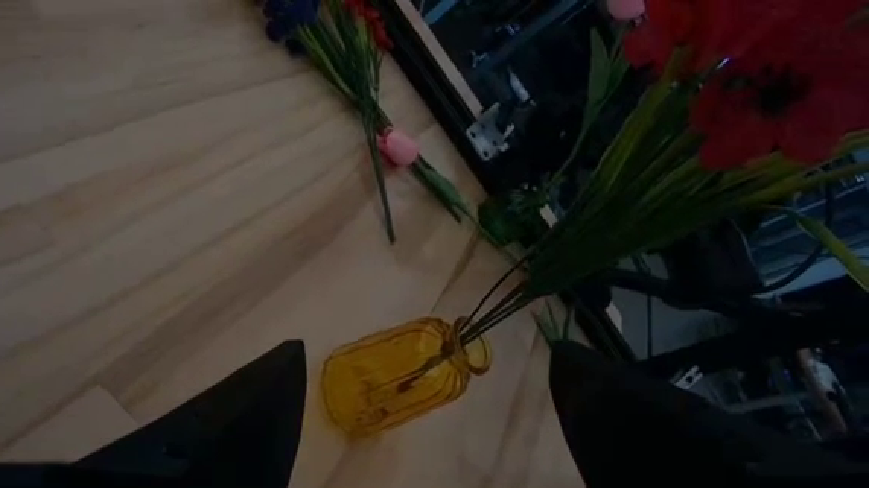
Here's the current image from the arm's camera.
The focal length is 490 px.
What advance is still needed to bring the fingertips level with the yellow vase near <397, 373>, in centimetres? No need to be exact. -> 17 cm.
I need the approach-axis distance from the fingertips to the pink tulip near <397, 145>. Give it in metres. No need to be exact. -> 0.44 m.
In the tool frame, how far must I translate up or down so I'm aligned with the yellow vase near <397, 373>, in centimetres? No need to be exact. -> 11 cm down.
